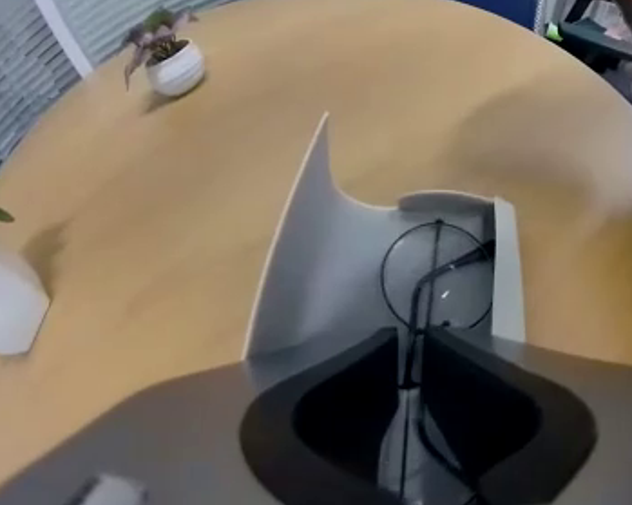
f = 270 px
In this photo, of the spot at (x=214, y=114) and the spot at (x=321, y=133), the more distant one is the spot at (x=214, y=114).
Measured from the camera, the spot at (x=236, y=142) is 205 millimetres away.
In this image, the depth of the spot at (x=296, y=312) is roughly 145 millimetres.
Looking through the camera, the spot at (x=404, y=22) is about 242 millimetres away.
